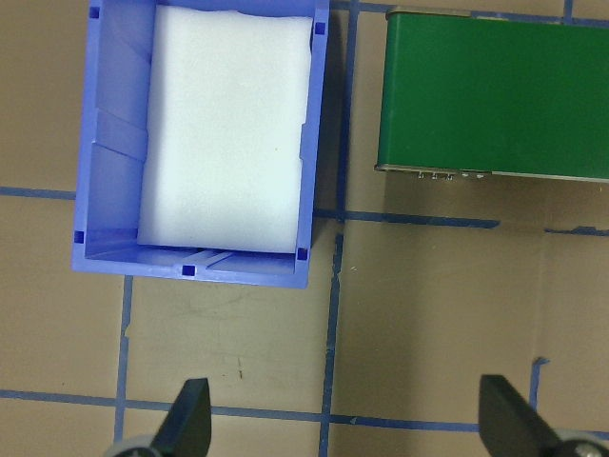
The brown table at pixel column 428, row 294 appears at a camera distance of 51.0 centimetres.
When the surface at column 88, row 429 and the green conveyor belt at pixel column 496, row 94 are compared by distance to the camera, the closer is the green conveyor belt at pixel column 496, row 94.
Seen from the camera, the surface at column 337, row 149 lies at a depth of 50.8 centimetres.
